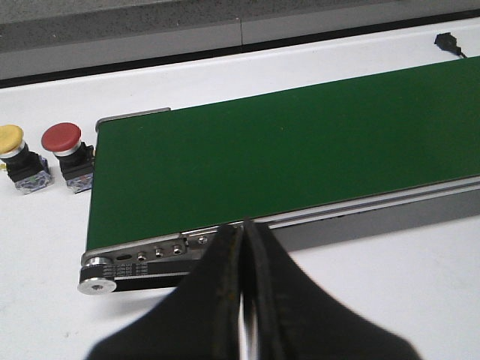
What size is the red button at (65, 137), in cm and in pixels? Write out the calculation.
Actual size ≈ 3.8 cm
Endpoints: (42, 137), (79, 137)
Size in the image = 79 - 42 = 37 px
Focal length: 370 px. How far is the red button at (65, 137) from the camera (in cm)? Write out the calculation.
Distance from the camera = focal length * actual size / size in the image = 370 * 3.8 / 37 = 38.0 cm
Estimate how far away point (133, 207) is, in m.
0.317
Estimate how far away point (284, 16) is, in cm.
53.9
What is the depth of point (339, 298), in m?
0.322
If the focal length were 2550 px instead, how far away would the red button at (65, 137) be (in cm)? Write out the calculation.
Distance from the camera = focal length * actual size / size in the image = 2550 * 3.8 / 37 = 261.9 cm
